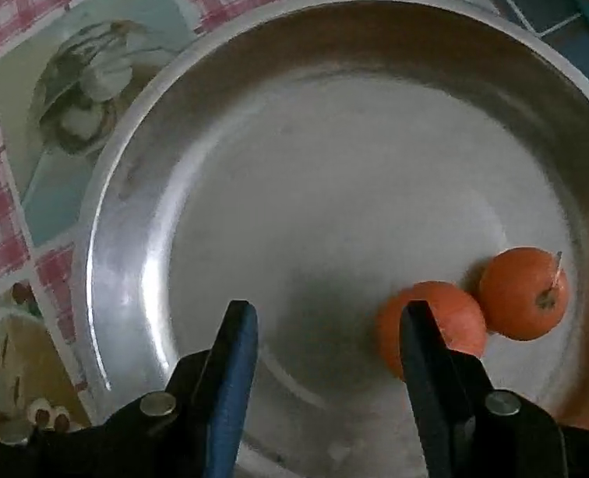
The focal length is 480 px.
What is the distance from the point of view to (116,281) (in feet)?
0.590

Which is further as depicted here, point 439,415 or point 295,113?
point 295,113

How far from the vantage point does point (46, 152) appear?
211 millimetres

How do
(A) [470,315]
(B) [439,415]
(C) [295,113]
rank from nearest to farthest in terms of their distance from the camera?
1. (B) [439,415]
2. (A) [470,315]
3. (C) [295,113]

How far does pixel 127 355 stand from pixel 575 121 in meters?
0.207

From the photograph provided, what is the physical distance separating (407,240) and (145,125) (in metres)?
0.116

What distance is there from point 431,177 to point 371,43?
64 mm

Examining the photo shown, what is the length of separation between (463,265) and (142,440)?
0.157 m

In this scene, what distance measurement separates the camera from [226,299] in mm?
196

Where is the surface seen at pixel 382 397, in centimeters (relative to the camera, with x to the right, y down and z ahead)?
(3.5, 6.6, 18.7)

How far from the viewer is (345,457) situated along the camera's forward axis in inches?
7.23

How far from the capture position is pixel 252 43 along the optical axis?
0.181 metres

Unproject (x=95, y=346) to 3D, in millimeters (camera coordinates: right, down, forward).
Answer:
(-74, 41, 165)

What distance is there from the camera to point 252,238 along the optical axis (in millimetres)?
199

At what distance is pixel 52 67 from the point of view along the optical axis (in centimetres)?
21.7

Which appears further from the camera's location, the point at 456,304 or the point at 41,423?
the point at 41,423

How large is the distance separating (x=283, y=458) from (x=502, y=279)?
114 millimetres

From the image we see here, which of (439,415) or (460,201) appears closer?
(439,415)

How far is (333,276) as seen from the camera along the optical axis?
0.195 meters

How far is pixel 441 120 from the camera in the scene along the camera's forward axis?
19.9cm

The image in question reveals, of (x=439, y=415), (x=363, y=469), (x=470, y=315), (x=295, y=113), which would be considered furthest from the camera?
(x=295, y=113)

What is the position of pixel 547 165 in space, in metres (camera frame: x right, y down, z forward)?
(0.112, -0.031, 0.189)
